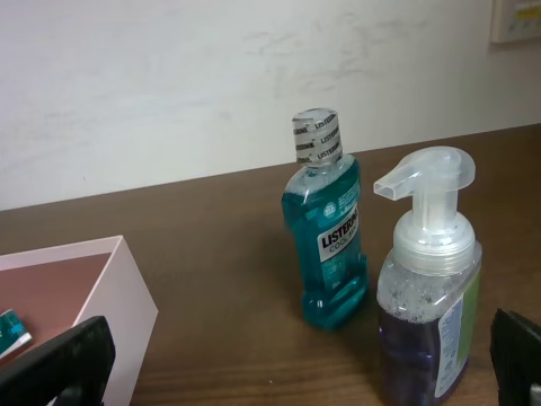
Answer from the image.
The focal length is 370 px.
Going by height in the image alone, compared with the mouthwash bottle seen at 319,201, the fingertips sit lower.
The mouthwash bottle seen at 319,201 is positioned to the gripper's right.
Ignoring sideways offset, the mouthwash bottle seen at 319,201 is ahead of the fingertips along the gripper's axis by 157 millimetres.
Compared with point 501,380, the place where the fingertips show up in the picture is higher.
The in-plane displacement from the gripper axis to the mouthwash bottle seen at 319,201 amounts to 21 millimetres right and 33 millimetres down.
